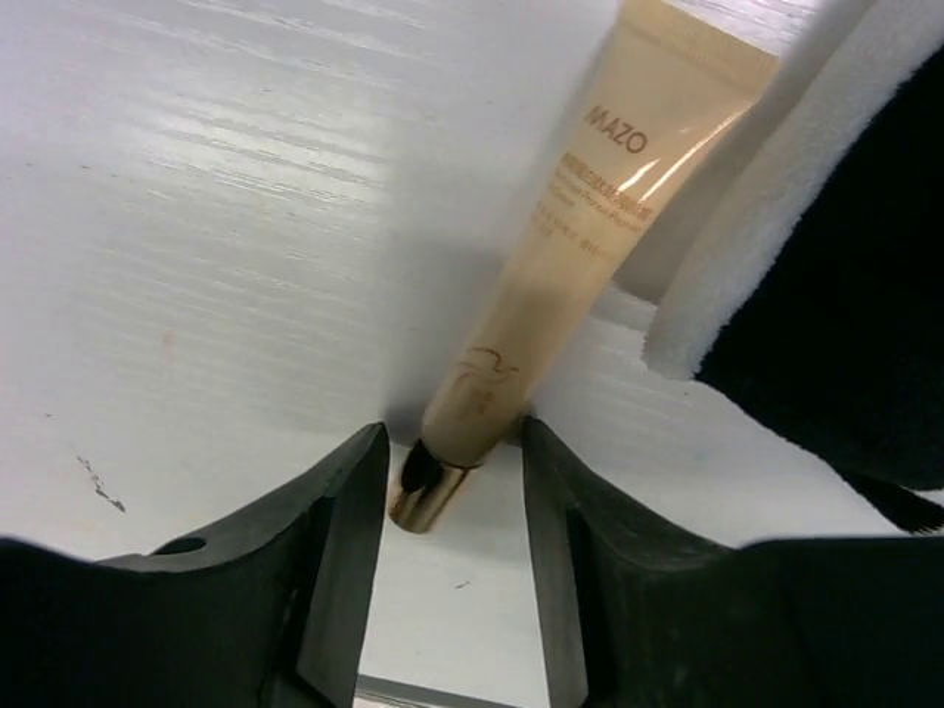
The left-right offset of the beige tube with respect to the end effector is 40 mm to the right.
Along where the gripper points, the separation between its tips and the beige tube is 18 mm.
